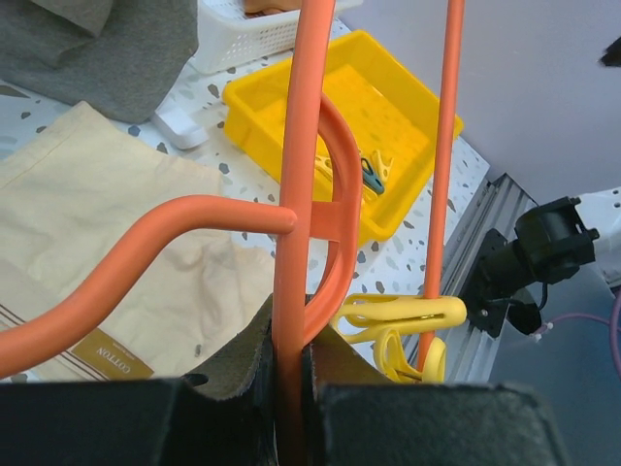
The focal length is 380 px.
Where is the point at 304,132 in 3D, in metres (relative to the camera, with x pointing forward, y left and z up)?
(0.087, 0.003, 0.024)

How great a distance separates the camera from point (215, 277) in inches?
12.89

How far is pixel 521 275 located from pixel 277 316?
1.609ft

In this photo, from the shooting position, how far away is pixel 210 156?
430 millimetres

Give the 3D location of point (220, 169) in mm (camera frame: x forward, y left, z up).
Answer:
(428, 109, 75)

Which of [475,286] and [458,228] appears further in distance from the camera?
[458,228]

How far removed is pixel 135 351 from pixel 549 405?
49.2 cm

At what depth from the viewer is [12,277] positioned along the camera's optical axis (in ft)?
0.909

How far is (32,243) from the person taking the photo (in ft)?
0.968

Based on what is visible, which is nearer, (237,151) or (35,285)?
(35,285)

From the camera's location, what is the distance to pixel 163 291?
32.4 cm

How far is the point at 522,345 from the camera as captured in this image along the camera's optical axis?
512 millimetres

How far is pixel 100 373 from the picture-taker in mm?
269

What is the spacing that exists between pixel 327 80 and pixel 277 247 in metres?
0.591

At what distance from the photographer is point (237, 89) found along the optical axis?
41.6 centimetres

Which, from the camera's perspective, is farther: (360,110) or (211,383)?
(360,110)

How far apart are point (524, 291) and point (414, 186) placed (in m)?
0.254

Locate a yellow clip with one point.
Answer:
(403,313)

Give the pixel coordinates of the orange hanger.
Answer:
(303, 146)
